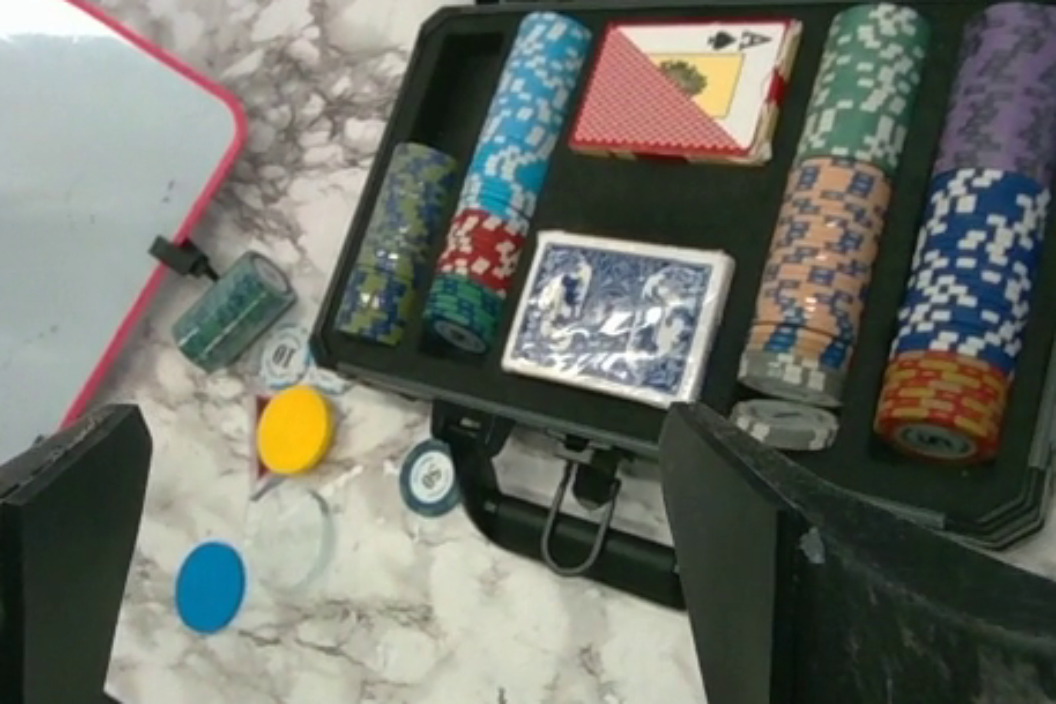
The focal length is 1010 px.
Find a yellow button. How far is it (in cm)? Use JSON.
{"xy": [296, 421], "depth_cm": 55.6}
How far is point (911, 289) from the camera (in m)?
0.356
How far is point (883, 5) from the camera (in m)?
0.392
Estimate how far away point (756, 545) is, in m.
0.103
